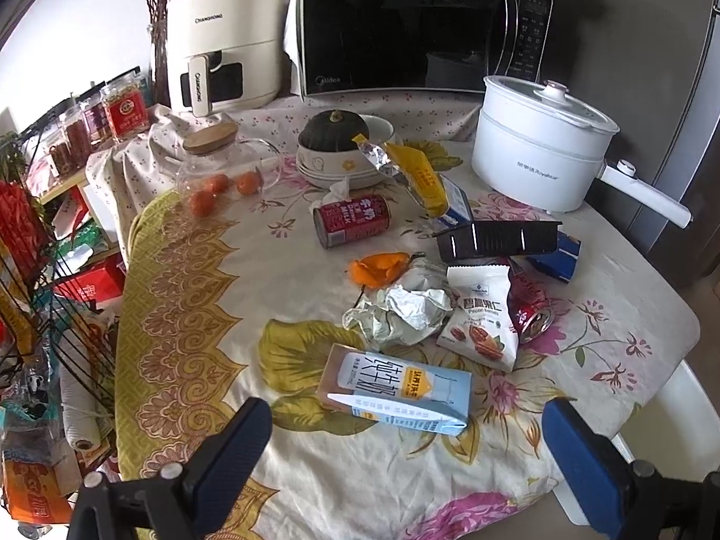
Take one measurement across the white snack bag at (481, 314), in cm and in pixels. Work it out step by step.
Real size ≈ 9.1 cm
Edge pixels: (474, 360), (489, 265)
Size in pixels = √((489 − 474)² + (360 − 265)²) = 96 px
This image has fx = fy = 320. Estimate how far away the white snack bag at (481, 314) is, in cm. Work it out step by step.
Distance = focal length × real size ÷ size in pixels = 320 × 9.1 ÷ 96 = 30.3 cm
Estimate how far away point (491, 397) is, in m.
0.282
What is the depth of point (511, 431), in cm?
26.3
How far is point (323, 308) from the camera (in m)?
0.328
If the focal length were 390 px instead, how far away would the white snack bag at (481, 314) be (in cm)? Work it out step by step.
Distance = focal length × real size ÷ size in pixels = 390 × 9.1 ÷ 96 = 37.0 cm
